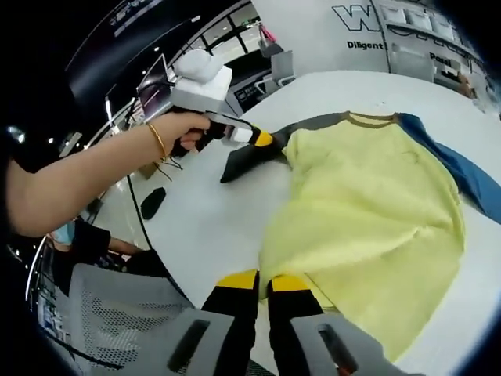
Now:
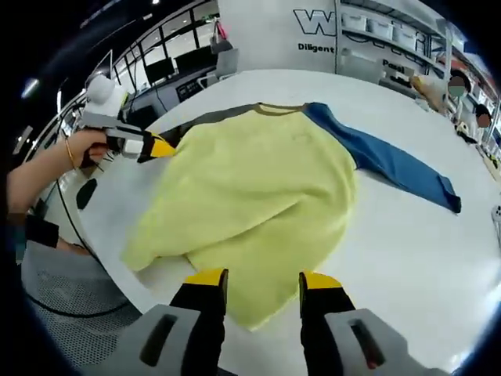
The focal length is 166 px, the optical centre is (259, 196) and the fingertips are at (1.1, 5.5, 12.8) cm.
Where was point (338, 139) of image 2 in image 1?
[438, 158]
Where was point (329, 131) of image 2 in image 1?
[428, 149]
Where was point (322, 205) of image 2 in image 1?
[443, 236]
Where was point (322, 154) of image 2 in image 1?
[433, 177]
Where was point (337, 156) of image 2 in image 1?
[445, 179]
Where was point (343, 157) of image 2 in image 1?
[448, 180]
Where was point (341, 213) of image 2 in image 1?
[456, 244]
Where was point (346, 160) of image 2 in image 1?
[451, 185]
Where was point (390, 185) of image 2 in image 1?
[479, 211]
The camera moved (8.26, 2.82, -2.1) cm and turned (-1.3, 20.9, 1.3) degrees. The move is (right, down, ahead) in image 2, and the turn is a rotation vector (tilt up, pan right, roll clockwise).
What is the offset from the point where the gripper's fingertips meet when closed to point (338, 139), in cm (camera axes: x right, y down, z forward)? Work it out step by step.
In image 1: (438, 158)
Lens distortion: too large to triangulate
Depth ~ 24.9 cm
Right of the camera ~ 13.5 cm
Down from the camera ~ -9.8 cm
Offset = (right, down, depth) - fingertips = (13.5, -9.8, 24.9) - (1.1, 5.5, 12.8) = (12.4, -15.3, 12.1) cm
Between the fingers? no
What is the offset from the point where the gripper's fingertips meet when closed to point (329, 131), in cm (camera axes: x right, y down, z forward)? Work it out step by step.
In image 1: (428, 149)
Lens distortion: too large to triangulate
Depth ~ 26.6 cm
Right of the camera ~ 12.6 cm
Down from the camera ~ -11.7 cm
Offset = (right, down, depth) - fingertips = (12.6, -11.7, 26.6) - (1.1, 5.5, 12.8) = (11.5, -17.2, 13.8) cm
Between the fingers? no
